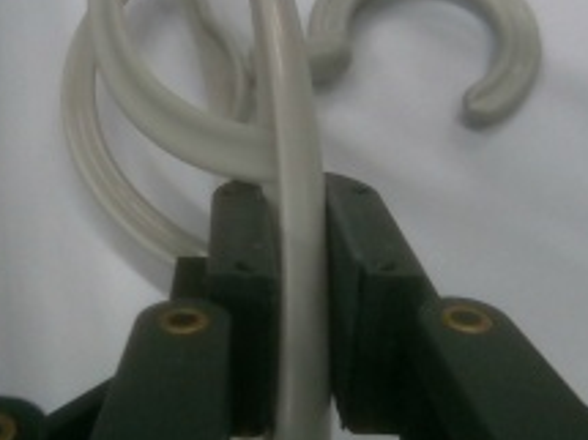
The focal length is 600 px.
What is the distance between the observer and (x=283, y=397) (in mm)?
82

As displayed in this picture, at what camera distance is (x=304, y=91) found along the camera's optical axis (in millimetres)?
94

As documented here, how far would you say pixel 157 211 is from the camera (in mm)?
160

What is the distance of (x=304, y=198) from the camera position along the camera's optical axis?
0.295 feet

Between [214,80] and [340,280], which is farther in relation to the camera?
[214,80]

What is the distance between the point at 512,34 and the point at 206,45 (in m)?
0.086

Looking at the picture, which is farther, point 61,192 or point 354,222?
point 61,192

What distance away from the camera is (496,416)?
56 millimetres

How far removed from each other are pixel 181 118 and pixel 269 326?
40 millimetres

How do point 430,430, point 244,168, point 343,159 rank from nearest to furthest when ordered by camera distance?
point 430,430, point 244,168, point 343,159

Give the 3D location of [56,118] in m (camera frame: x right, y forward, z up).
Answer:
(-0.074, 0.178, 0.032)

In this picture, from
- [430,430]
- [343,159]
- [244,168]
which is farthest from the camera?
[343,159]

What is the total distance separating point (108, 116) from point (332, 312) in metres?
0.119

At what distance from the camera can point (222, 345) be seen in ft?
0.211

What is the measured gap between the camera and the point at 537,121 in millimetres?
162

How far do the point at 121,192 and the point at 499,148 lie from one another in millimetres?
101

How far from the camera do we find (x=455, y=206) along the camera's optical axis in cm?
15.5

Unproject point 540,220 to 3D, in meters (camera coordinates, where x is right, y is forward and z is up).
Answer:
(0.060, 0.152, 0.000)

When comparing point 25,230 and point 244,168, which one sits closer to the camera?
point 244,168

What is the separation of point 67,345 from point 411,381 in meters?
0.106

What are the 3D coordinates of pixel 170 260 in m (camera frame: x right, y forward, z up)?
(-0.033, 0.155, -0.011)

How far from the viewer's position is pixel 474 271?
0.148m

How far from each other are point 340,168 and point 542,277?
0.055m
